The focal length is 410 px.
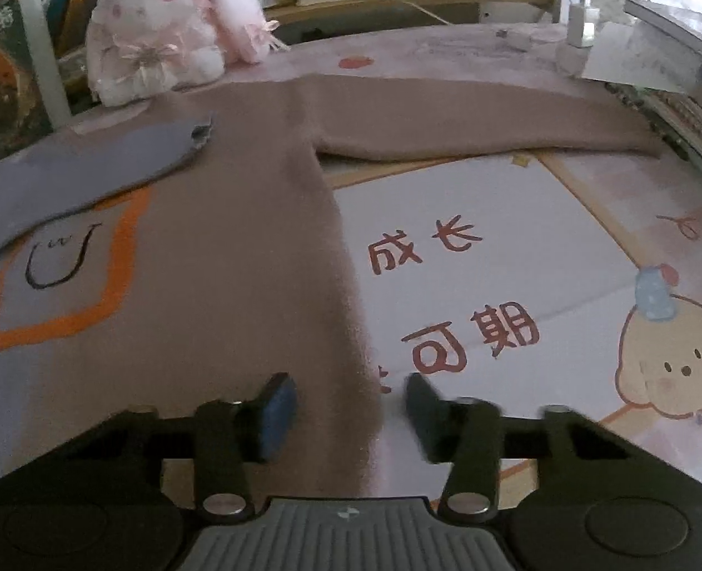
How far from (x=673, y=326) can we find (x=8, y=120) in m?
0.687

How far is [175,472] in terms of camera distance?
13.2 centimetres

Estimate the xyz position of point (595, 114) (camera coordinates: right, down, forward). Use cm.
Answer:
(21.6, -15.1, 29.8)

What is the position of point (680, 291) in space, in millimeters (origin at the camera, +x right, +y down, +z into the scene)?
(187, 3, 180)

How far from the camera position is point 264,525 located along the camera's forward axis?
51 millimetres

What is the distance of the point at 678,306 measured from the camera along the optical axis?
17.5 centimetres

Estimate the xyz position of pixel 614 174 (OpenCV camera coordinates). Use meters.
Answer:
(0.189, -0.079, 0.247)

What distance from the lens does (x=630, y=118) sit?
29.7 cm

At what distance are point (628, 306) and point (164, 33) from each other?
466 millimetres

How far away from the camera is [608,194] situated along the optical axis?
234mm

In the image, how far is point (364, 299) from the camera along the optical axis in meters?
0.199

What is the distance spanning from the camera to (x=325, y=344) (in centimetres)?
17.3

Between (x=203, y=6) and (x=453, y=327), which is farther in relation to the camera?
(x=203, y=6)

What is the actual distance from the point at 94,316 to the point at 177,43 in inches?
12.54

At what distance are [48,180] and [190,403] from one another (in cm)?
28.9

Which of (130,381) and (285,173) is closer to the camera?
(130,381)

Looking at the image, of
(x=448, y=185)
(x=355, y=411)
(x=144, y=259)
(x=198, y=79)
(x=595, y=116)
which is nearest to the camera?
(x=355, y=411)

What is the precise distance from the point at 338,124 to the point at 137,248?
0.170m

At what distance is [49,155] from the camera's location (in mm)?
339

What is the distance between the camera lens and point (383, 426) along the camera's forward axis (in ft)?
0.519

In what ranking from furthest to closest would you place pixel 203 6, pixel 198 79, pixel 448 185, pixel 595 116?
1. pixel 198 79
2. pixel 203 6
3. pixel 595 116
4. pixel 448 185

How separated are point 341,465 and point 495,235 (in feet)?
0.479

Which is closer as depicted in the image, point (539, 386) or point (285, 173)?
point (539, 386)
